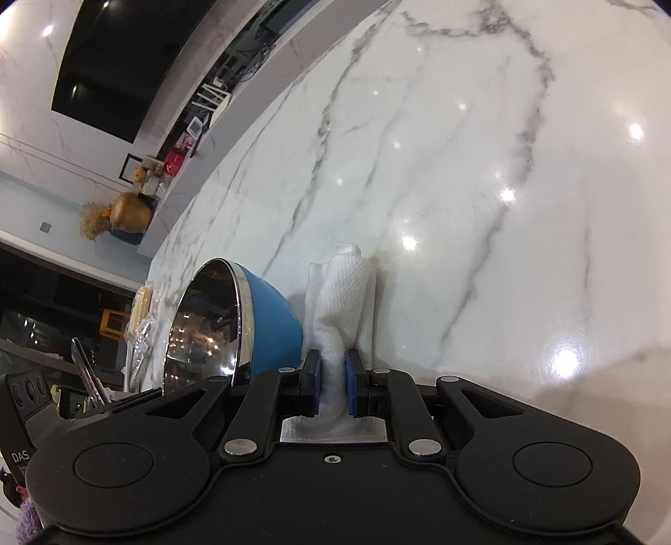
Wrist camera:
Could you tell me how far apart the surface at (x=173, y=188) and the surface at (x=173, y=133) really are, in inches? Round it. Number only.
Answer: 14
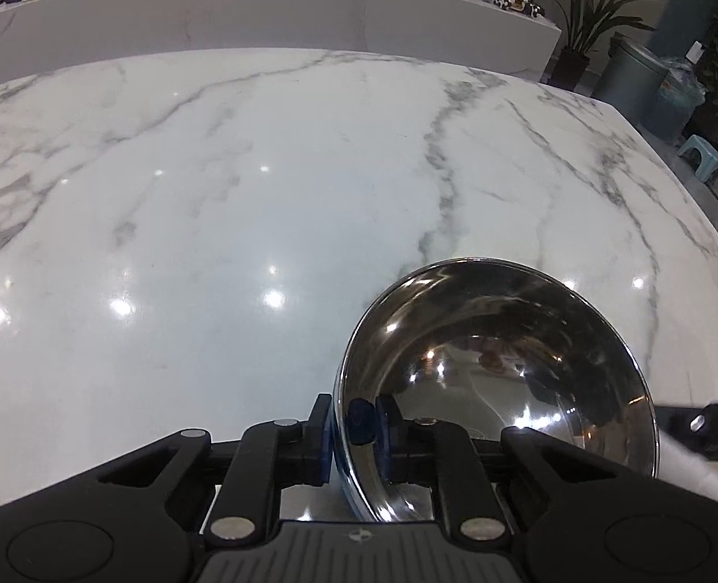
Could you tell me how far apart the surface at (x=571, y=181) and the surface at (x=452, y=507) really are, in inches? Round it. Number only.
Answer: 14
